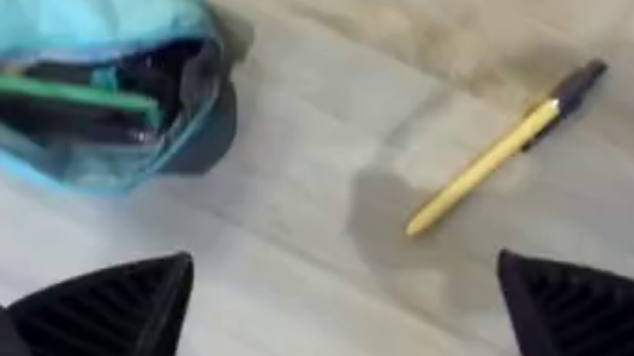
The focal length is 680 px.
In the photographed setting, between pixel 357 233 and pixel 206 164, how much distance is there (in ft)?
0.350

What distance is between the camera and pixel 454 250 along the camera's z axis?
0.414 meters

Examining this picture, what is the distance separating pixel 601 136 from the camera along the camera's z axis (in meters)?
0.389

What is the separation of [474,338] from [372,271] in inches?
3.00

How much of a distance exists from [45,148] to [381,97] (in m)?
0.200

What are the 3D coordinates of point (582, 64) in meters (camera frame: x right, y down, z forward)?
(0.151, -0.065, 0.387)

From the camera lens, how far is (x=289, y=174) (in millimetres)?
430

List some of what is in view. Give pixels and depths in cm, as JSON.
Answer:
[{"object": "bag", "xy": [38, 75], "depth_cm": 42.6}, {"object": "yellow pen", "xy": [500, 150], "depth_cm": 39.4}]

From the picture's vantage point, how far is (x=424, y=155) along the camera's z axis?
0.411m

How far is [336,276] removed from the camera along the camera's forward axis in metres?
0.432

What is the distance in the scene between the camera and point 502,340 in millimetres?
414

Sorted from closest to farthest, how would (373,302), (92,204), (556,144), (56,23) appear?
(56,23), (556,144), (373,302), (92,204)

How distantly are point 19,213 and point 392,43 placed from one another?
277 mm

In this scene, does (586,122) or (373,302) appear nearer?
(586,122)

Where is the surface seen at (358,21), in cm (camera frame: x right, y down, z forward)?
(2.5, -9.3, 41.0)

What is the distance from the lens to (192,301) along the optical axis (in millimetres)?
454

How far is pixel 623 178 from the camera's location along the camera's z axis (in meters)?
0.389

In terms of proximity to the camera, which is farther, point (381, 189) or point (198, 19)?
point (381, 189)
